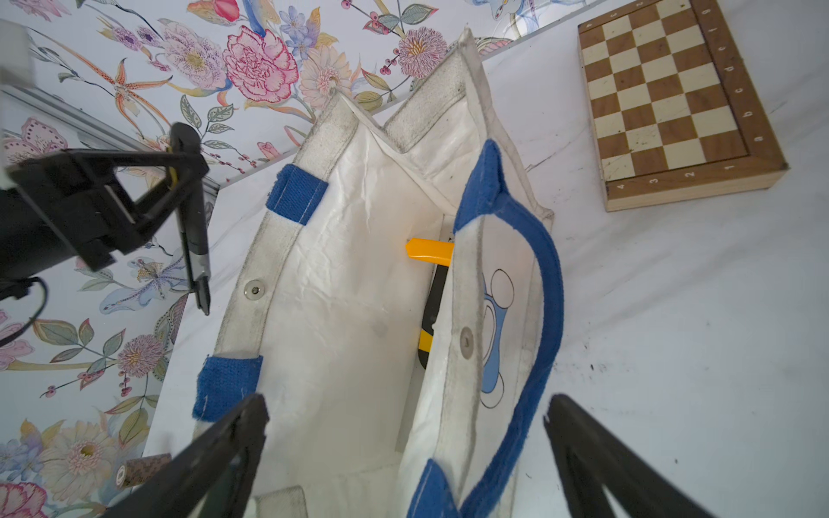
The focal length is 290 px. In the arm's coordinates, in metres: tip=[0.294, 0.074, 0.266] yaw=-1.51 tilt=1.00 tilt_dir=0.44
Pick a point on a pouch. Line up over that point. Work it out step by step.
Pouch: pixel (349, 269)
Going straight down, the gripper lands at: (457, 408)
Offset right in the image ≈ -0.130 m
Offset up in the image ≈ 0.108 m
Image right, in the arm's axes = (cos(yaw), sin(yaw)) = (cos(-1.51), sin(-1.51)) = (0.061, -0.998)
Image up, in the arm's axes = (-sin(yaw), cos(yaw)) = (0.998, 0.061)
Move = offset right × image right + offset up × image up = -0.130 × (0.061, -0.998) + 0.108 × (0.998, 0.061) = (0.100, 0.136) m
Target = tip + move = (0.294, 0.074) + (0.100, 0.136) = (0.394, 0.210) m
Distance to move = √(0.100² + 0.136²) = 0.169 m
Lined up already (within 0.02 m)? 0.169 ≥ 0.02, so no
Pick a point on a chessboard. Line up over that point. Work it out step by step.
Chessboard: pixel (673, 99)
Going straight down, the gripper lands at: (457, 408)
Offset right in the image ≈ 0.184 m
Offset up in the image ≈ 0.258 m
Image right, in the arm's axes = (cos(yaw), sin(yaw)) = (cos(-1.51), sin(-1.51)) = (0.061, -0.998)
Image up, in the arm's axes = (-sin(yaw), cos(yaw)) = (0.998, 0.061)
Move = offset right × image right + offset up × image up = 0.184 × (0.061, -0.998) + 0.258 × (0.998, 0.061) = (0.269, -0.168) m
Target = tip + move = (0.294, 0.074) + (0.269, -0.168) = (0.563, -0.094) m
Distance to move = √(0.269² + (-0.168)²) = 0.317 m
Lined up already (within 0.02 m)? 0.317 ≥ 0.02, so no
